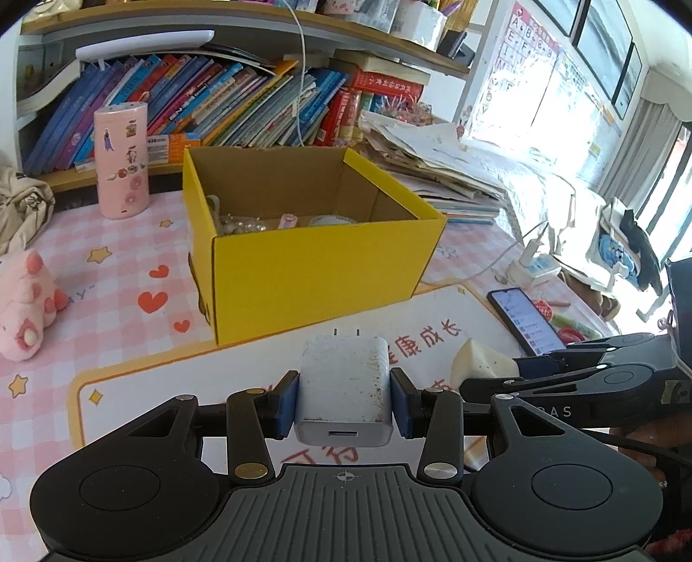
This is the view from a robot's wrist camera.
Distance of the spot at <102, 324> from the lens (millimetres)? 254
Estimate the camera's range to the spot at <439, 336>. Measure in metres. 0.366
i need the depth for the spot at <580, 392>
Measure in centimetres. 12.4
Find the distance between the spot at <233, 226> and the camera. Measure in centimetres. 39.7
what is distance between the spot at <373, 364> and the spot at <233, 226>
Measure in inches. 12.9
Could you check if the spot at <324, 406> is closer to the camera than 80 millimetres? no
